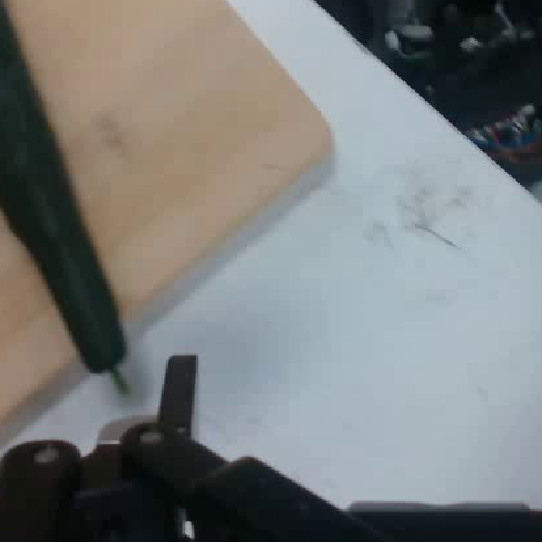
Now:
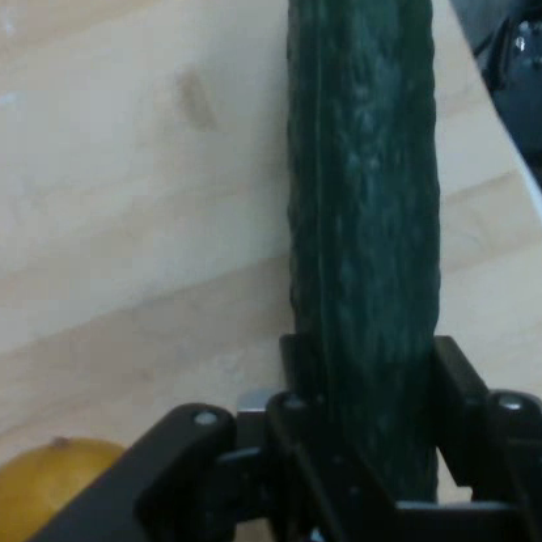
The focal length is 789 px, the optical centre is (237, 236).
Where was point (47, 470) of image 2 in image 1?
out of view
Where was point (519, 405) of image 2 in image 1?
on the gripper
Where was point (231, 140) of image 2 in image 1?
out of view
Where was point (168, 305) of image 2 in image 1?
out of view
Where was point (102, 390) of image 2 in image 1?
out of view
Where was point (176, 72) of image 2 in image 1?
out of view
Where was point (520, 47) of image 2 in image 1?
out of view
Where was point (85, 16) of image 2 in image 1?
out of view
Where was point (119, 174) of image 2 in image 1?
out of view
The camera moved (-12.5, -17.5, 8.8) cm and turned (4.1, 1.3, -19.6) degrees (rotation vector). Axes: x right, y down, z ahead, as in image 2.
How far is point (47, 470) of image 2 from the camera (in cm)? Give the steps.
Same point in image 1: out of view, so can't triangulate
Depth by eye: about 21.4 cm
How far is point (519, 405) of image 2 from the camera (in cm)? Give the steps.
Same point in image 1: it moves with the camera, so can't triangulate
Depth by eye: about 13.6 cm
